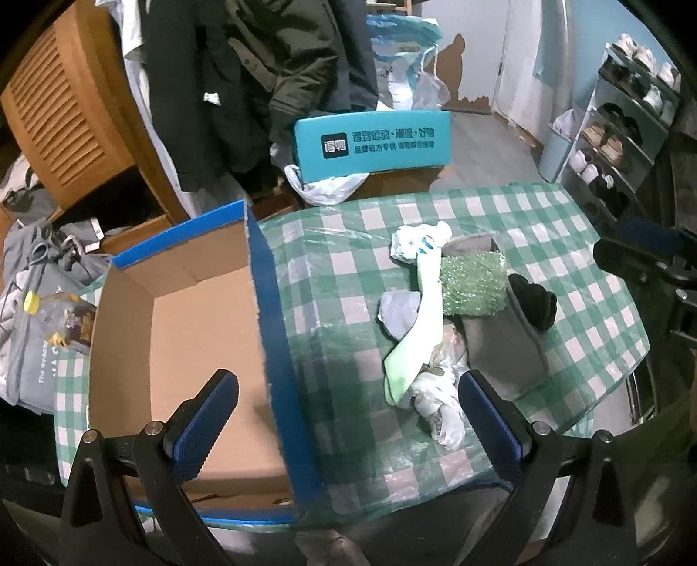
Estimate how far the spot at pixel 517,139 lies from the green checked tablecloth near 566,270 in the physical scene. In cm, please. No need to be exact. 145 centimeters
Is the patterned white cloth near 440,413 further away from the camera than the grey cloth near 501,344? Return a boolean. false
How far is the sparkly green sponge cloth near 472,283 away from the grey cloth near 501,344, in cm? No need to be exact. 8 centimeters
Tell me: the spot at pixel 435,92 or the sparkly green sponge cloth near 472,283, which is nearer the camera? the sparkly green sponge cloth near 472,283
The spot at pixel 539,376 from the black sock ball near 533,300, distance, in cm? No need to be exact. 10 centimeters
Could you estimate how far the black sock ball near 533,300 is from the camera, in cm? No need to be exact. 30 centimeters
